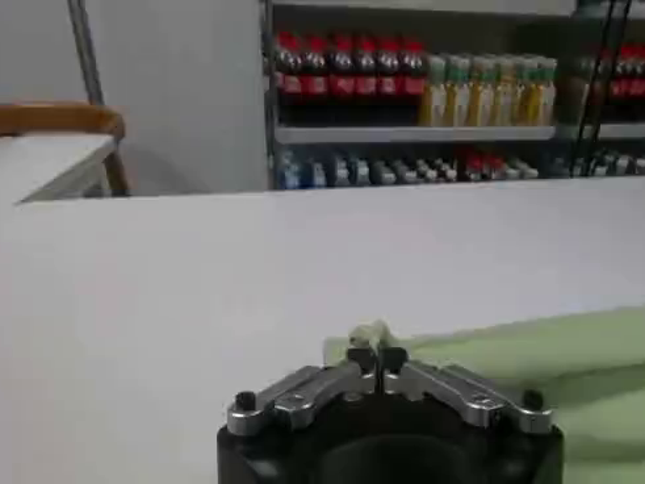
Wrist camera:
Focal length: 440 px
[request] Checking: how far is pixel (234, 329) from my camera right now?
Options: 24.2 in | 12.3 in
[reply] 12.3 in
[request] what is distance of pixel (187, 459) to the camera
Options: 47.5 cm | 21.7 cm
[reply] 21.7 cm
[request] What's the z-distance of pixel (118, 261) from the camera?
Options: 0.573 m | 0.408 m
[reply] 0.408 m
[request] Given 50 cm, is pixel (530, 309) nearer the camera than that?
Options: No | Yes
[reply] Yes
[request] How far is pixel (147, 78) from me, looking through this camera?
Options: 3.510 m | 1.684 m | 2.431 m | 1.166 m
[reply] 1.684 m
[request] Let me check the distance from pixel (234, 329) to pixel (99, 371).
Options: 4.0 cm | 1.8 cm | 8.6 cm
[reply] 8.6 cm
